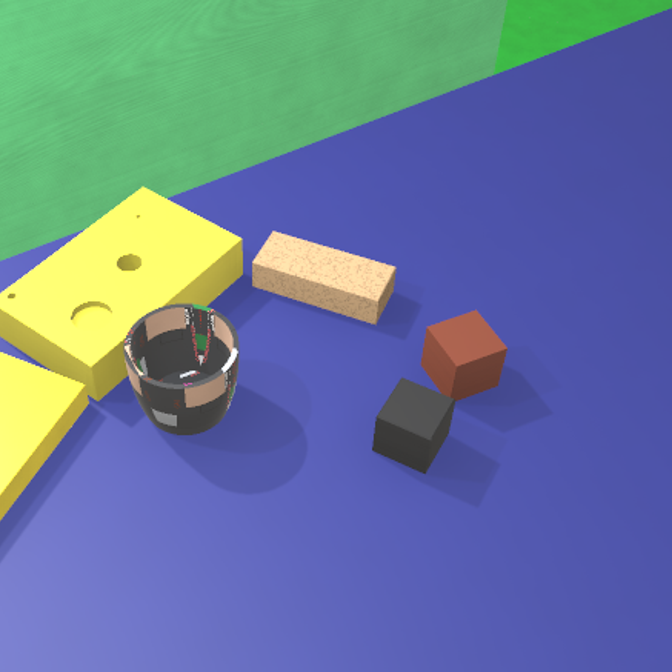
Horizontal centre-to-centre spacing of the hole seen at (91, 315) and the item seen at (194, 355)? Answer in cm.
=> 8.6 centimeters
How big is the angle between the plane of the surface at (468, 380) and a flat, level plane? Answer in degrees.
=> 90 degrees
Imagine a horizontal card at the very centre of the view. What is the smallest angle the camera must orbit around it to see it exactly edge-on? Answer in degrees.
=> 47 degrees
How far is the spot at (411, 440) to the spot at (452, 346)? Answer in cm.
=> 8.3 centimeters
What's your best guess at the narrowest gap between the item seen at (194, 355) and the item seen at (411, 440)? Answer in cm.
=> 10.0 centimeters
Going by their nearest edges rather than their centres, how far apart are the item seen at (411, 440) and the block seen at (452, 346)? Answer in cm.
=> 2.6 centimeters
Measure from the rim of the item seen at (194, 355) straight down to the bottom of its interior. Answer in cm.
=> 6.0 centimeters
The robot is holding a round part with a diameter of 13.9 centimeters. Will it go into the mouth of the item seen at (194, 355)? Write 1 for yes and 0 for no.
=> 0
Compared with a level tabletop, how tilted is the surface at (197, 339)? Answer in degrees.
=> 83 degrees
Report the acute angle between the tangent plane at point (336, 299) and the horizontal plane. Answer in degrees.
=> 90 degrees
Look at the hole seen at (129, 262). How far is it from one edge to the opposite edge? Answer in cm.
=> 2.0 centimeters
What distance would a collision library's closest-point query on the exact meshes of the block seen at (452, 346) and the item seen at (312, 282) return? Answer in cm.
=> 5.1 centimeters
